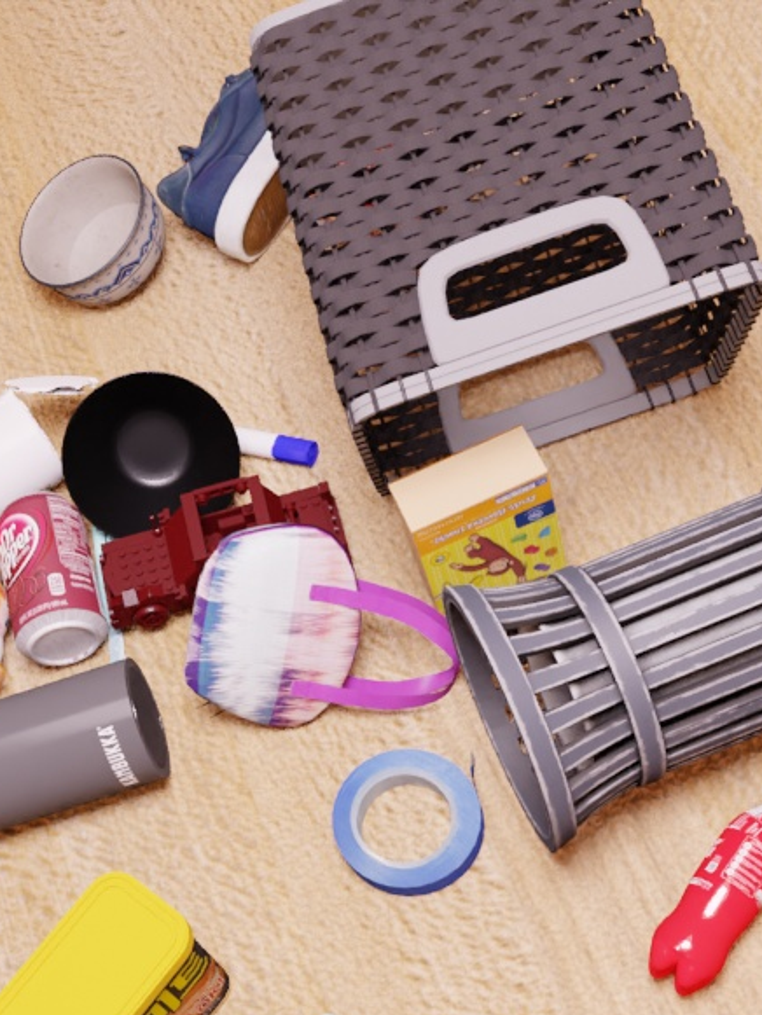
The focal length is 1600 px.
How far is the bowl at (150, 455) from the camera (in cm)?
113.4
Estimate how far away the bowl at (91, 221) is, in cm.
124.8
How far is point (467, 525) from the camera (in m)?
0.99
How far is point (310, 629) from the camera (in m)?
0.99
